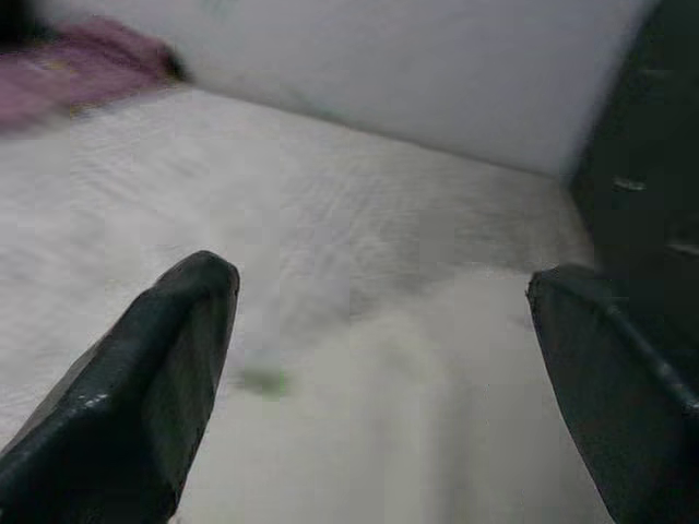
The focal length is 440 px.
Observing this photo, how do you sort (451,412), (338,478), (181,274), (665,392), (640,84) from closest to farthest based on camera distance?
(665,392) < (181,274) < (338,478) < (451,412) < (640,84)

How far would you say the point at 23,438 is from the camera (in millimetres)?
54

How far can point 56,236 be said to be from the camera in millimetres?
693

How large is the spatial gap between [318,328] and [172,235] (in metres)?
0.311

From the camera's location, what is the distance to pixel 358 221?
34.70 inches

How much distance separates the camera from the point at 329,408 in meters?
0.333

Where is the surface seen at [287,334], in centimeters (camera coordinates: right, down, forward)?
(-8.1, 10.1, 59.8)

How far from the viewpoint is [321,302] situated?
66.4 cm

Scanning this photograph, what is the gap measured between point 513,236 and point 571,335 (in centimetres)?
90.0

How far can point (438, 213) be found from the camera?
0.963 meters

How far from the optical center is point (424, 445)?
30.0 centimetres

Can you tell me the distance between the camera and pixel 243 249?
743 mm

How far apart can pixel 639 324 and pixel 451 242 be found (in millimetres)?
817

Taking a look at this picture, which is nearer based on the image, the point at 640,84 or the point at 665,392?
the point at 665,392

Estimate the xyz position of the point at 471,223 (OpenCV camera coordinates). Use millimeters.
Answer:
(260, -76, 953)

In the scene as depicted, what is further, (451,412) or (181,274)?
(451,412)

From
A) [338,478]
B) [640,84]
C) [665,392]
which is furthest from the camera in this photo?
[640,84]

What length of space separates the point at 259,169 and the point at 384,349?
2.337 ft

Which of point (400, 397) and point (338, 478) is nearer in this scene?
point (338, 478)

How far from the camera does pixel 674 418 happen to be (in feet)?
0.197

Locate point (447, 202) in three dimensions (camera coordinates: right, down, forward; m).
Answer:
(0.223, -0.128, 1.018)

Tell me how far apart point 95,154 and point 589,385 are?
1.063 meters

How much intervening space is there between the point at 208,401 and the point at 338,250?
70.0cm
